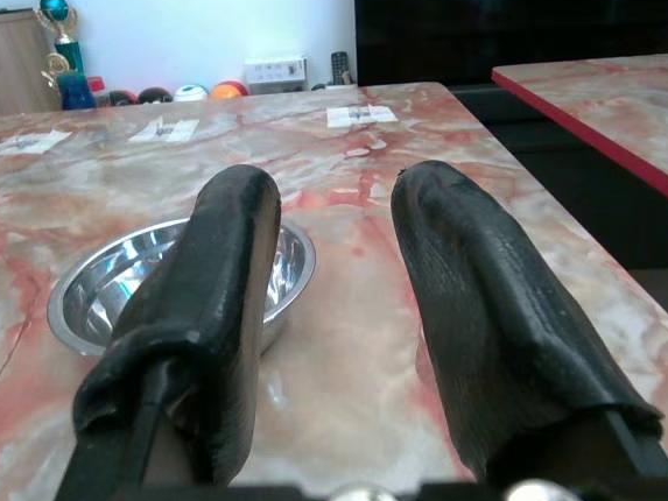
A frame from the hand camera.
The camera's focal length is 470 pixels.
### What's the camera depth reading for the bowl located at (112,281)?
29.7cm

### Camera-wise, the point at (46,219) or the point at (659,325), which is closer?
the point at (659,325)

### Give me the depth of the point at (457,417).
7.7cm

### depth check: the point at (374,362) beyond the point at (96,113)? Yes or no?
no

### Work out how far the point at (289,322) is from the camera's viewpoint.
29.7cm

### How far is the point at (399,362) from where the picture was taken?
26.1cm

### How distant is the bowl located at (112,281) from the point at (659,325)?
33.4cm

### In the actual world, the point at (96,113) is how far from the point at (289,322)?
78.3cm

